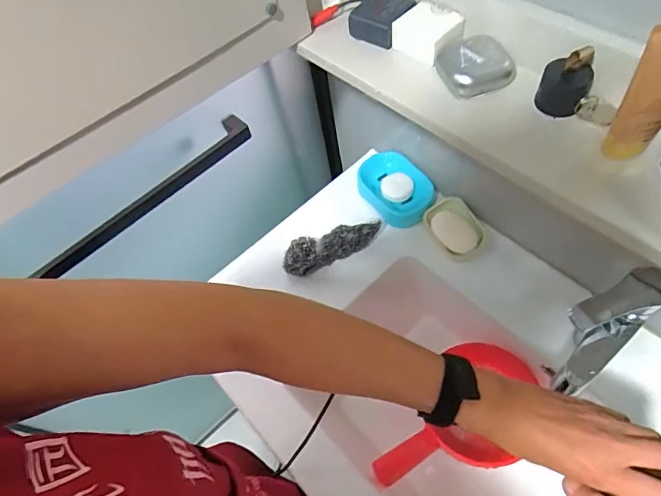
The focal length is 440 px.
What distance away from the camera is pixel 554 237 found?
2.173 ft

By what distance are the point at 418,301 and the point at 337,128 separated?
0.38 m

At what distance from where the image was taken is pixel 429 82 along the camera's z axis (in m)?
0.49

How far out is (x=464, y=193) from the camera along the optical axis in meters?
0.78

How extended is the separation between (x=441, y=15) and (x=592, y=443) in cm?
46.1

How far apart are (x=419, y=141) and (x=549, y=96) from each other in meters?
0.41

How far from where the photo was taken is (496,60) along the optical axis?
464 millimetres

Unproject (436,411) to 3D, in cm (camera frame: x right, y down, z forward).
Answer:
(9.5, 14.7, 39.6)

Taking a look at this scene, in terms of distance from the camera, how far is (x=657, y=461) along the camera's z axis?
1.144ft

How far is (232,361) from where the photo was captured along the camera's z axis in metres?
0.35

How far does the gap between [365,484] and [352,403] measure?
0.20m

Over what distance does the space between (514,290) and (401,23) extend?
432 millimetres

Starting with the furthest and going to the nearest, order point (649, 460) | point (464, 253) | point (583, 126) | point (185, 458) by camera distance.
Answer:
point (464, 253) > point (583, 126) > point (649, 460) > point (185, 458)

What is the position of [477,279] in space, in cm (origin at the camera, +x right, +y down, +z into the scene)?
(24.0, 5.2, 71.9)

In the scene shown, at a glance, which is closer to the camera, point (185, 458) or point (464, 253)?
point (185, 458)

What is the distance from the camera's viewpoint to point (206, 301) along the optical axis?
0.34 meters

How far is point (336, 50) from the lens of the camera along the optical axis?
551 millimetres

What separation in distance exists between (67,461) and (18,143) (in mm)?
339

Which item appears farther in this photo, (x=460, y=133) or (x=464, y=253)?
(x=464, y=253)

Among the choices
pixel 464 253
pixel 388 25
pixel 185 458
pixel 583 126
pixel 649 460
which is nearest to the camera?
pixel 185 458

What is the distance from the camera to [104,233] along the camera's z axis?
0.68 m

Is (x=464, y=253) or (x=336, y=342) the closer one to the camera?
(x=336, y=342)

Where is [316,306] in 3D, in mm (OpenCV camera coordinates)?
(-12, 52, 388)
